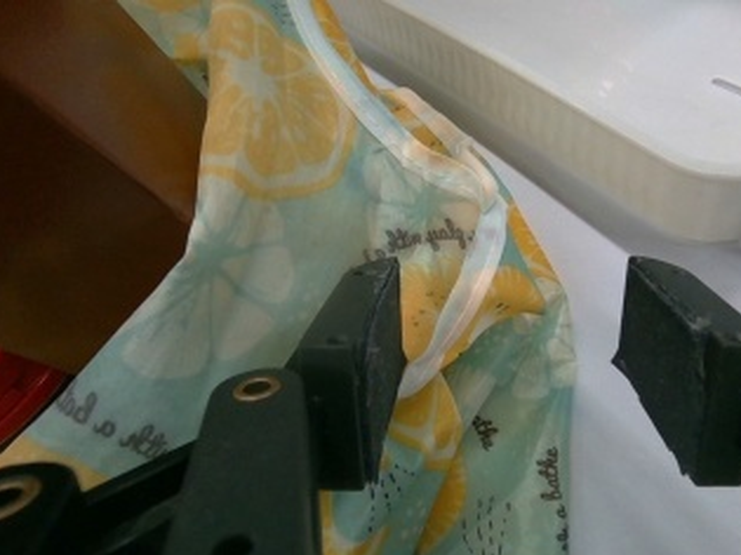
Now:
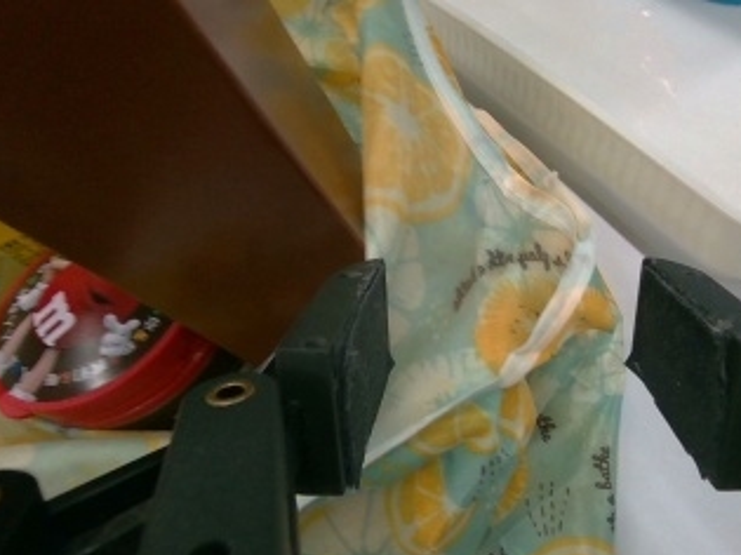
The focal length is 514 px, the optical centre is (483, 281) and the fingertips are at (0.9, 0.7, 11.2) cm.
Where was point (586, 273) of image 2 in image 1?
[496, 251]
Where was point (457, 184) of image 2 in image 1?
[337, 154]
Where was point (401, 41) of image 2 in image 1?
[267, 1]
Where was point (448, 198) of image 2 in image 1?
[324, 170]
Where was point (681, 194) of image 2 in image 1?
[622, 149]
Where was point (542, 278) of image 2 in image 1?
[458, 259]
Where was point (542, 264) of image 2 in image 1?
[456, 243]
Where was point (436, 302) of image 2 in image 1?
[312, 293]
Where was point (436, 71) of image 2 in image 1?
[311, 31]
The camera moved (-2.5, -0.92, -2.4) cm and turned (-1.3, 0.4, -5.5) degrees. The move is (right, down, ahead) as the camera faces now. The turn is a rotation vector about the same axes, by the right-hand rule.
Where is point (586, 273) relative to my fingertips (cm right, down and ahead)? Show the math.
In image 1: (496, 251)
Lens distortion: small
Corrected for the turn = (496, 251) rotated by (1.3, -0.4, 5.5) degrees = (496, 241)
Disparity in x = 496 - 586 = -90 px
Pixels from centre = 496 - 483 = 13 px
Depth = (focal length * move right - pixels from centre * move ahead) / disparity = (514 * (-2.5) - 13 * (-2.4)) / (-90) = (-1285 - (-31.2)) / (-90) = -1253.8 / (-90) = 13.9 cm
Right of the camera = (x - centre x) * depth / focal length = (586 - 483) * 13.9 / 514 = 2.8 cm
Down from the camera = (y - centre y) * depth / focal length = (273 - 281) * 13.9 / 514 = -0.2 cm
From the fingertips = (right, down, depth) - fingertips = (2.8, -0.2, 13.9) - (0.9, 0.7, 11.2) = (1.9, -0.9, 2.7) cm
Between the fingers? no
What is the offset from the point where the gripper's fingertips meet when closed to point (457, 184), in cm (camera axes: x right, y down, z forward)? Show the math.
In image 1: (337, 154)
Lens distortion: small
Corrected for the turn = (337, 154) rotated by (1.3, -0.4, 5.5) degrees = (346, 128)
Disparity in x = 346 - 457 = -111 px
Pixels from centre = 346 - 483 = -137 px
Depth = (focal length * move right - pixels from centre * move ahead) / disparity = (514 * (-2.5) - (-137) * (-2.4)) / (-111) = (-1285 - 328.8) / (-111) = -1613.8 / (-111) = 14.5 cm
Right of the camera = (x - centre x) * depth / focal length = (457 - 483) * 14.5 / 514 = -0.7 cm
Down from the camera = (y - centre y) * depth / focal length = (184 - 281) * 14.5 / 514 = -2.7 cm
From the fingertips = (right, down, depth) - fingertips = (-0.7, -2.7, 14.5) - (0.9, 0.7, 11.2) = (-1.6, -3.4, 3.3) cm
Between the fingers? no
